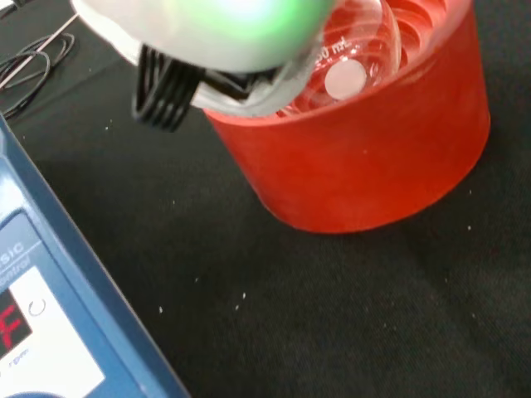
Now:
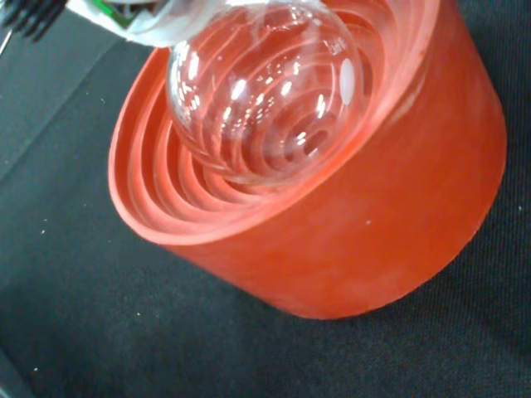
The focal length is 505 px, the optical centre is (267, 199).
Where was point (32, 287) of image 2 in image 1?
[88, 163]
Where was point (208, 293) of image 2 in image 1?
[228, 197]
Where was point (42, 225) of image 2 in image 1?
[107, 123]
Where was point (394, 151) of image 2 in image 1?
[397, 105]
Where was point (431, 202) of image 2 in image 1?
[410, 158]
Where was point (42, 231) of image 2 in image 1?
[106, 128]
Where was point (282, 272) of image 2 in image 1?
[294, 171]
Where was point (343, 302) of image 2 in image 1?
[326, 216]
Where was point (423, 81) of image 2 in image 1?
[431, 67]
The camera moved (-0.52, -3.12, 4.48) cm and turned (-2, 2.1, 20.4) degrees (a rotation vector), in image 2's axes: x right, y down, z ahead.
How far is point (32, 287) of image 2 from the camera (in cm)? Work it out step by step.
In image 1: (88, 163)
Lens distortion: small
Without the rotation = (88, 163) rotated by (2, -2.1, -20.4) degrees = (63, 214)
Parallax in y = 214 - 287 = -73 px
Pixels from centre = 214 - 199 = 15 px
Depth = (focal length * move down - pixels from centre * move ahead) / parallax = (505 * (-3.12) - 15 * 4.48) / (-73) = (-1575.6 - 67.2) / (-73) = -1642.8 / (-73) = 22.5 cm
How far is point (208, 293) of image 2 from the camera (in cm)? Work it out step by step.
In image 1: (228, 197)
Lens distortion: small
Without the rotation = (228, 197) rotated by (2, -2.1, -20.4) degrees = (208, 197)
Parallax in y = 197 - 293 = -96 px
Pixels from centre = 197 - 199 = -2 px
Depth = (focal length * move down - pixels from centre * move ahead) / parallax = (505 * (-3.12) - (-2) * 4.48) / (-96) = (-1575.6 - (-8.96)) / (-96) = -1566.64 / (-96) = 16.3 cm
